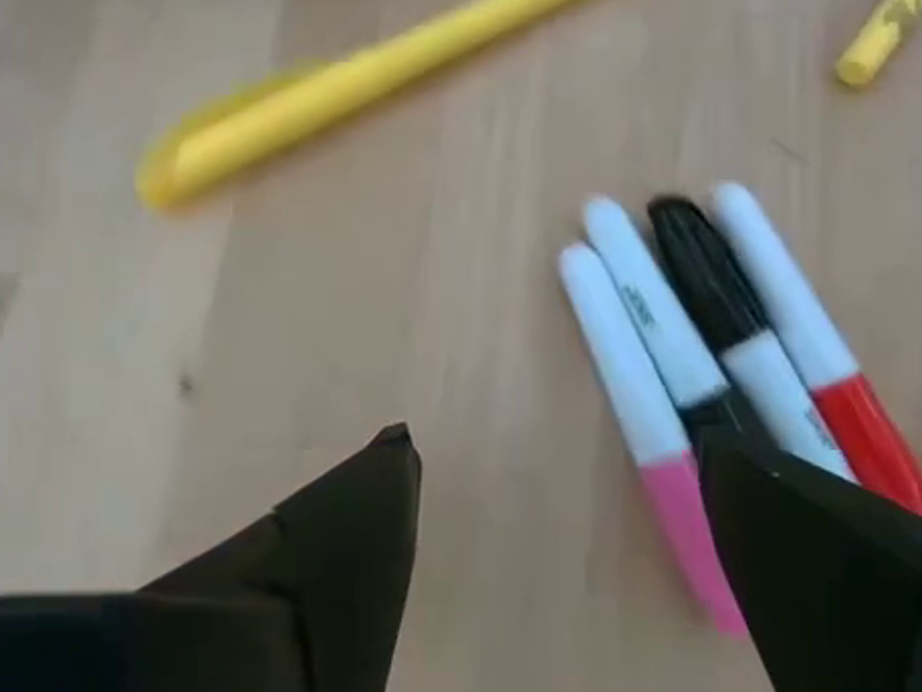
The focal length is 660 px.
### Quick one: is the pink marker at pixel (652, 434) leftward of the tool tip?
No.

